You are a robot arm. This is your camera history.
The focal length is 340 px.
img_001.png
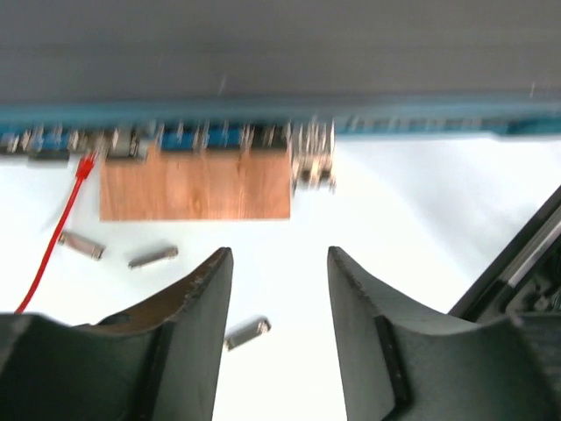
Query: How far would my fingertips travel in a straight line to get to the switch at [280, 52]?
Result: About 8.2 cm.
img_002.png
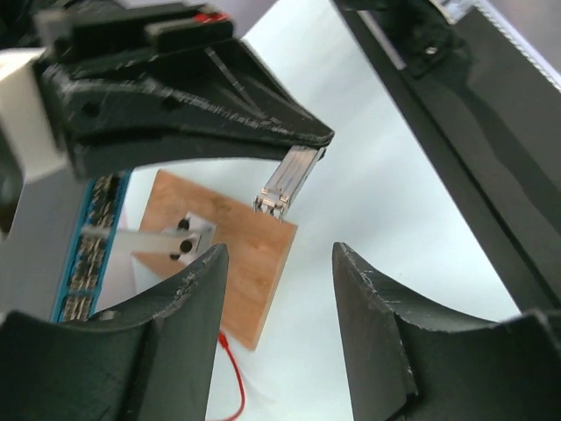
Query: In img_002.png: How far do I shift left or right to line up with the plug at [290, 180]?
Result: 0.5 cm to the right.
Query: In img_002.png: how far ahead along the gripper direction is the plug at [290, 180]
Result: About 3.2 cm.
